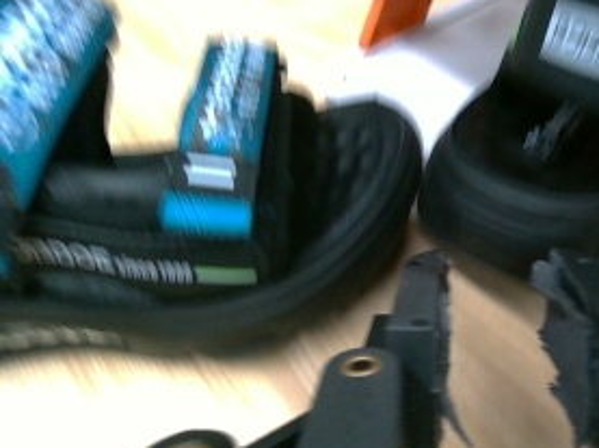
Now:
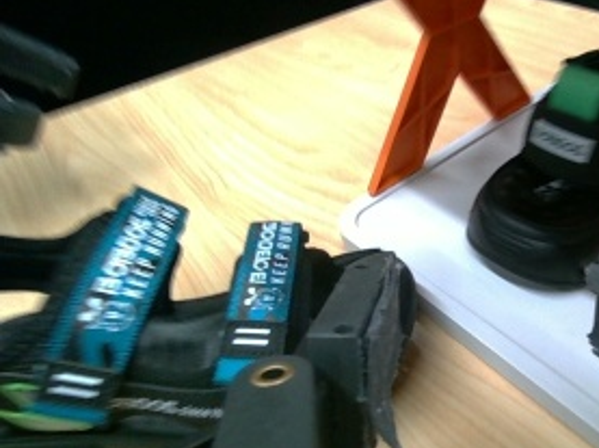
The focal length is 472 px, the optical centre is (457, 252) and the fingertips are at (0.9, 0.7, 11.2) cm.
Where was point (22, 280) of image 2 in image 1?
out of view
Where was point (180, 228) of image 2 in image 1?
[109, 35]
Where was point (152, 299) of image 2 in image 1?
[67, 118]
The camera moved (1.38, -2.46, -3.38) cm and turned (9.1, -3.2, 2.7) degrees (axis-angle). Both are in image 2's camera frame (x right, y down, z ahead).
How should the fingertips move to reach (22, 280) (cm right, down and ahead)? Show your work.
Same point in image 1: out of view, so can't triangulate
Estimated depth ≈ 14.9 cm
Right of the camera ≈ -13.9 cm
Down from the camera ≈ 0.9 cm
Offset = (right, down, depth) − fingertips = (-13.9, 0.9, 14.9) − (0.9, 0.7, 11.2) = (-14.8, 0.2, 3.7) cm
Between the fingers? no
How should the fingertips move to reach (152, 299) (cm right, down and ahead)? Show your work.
Same point in image 1: (67, 118)
Lens distortion: small
With the camera's turn undone = (67, 118) rotated by (-9.1, 3.2, -2.7) degrees = (116, 216)
Shift in y = 216 − 299 = -83 px
Pixels from centre = 216 − 252 = -36 px
Depth = (focal length × move down − pixels from centre × move ahead) ÷ shift = (472 × (-2.46) − (-36) × (-3.38)) ÷ (-83) = (-1161.12 − 121.68) ÷ (-83) = -1282.8 ÷ (-83) = 15.5 cm
Right of the camera ≈ -10.2 cm
Down from the camera ≈ 1.5 cm
Offset = (right, down, depth) − fingertips = (-10.2, 1.5, 15.5) − (0.9, 0.7, 11.2) = (-11.1, 0.8, 4.3) cm
Between the fingers? no
